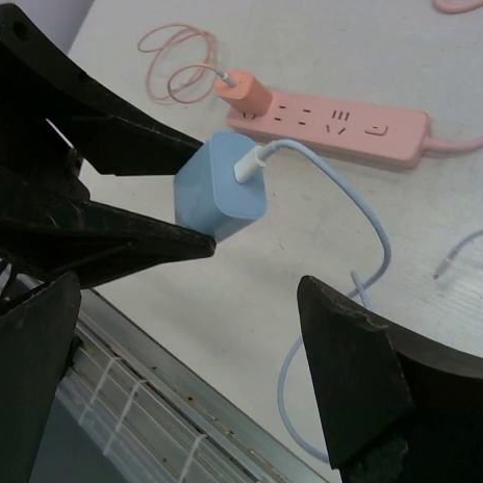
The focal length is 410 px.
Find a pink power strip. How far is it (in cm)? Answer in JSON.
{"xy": [379, 133], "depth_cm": 34.6}
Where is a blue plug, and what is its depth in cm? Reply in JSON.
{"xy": [215, 206], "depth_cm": 17.3}
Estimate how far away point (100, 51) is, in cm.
67.5
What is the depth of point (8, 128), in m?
0.177
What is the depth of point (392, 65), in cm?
38.7
